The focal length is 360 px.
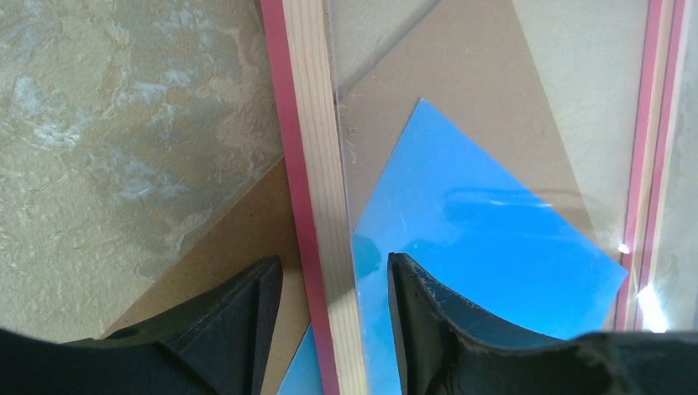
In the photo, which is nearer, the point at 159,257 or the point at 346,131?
the point at 159,257

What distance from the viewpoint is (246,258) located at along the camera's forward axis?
5.77 inches

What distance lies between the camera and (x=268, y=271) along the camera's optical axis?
12.7 centimetres

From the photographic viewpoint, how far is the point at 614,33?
255mm

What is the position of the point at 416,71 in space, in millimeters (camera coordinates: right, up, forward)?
(32, 60, 172)

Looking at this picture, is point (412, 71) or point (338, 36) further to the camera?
point (412, 71)

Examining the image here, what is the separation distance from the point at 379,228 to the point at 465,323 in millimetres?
100

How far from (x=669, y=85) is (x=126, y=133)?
41.1 cm

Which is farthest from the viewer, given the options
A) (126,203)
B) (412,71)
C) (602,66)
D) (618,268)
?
(618,268)

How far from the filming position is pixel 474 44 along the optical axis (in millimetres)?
188

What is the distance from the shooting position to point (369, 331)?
18.5cm

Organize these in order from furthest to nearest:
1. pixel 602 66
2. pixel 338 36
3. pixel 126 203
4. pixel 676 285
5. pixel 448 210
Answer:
pixel 676 285 > pixel 602 66 > pixel 448 210 > pixel 338 36 > pixel 126 203

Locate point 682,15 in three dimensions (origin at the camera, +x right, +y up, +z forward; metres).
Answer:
(0.281, 0.153, 0.300)

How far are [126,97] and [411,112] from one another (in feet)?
0.386

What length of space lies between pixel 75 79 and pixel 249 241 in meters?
0.078

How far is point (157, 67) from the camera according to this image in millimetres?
120

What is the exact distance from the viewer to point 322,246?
0.495ft

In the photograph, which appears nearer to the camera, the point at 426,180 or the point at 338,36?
the point at 338,36

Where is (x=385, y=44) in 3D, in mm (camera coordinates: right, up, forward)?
(17, 68, 161)

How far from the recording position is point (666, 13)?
0.287m

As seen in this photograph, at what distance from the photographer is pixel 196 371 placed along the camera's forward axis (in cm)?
7.0

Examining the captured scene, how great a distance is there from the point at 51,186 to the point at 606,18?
1.070 feet

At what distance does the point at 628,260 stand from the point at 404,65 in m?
0.315
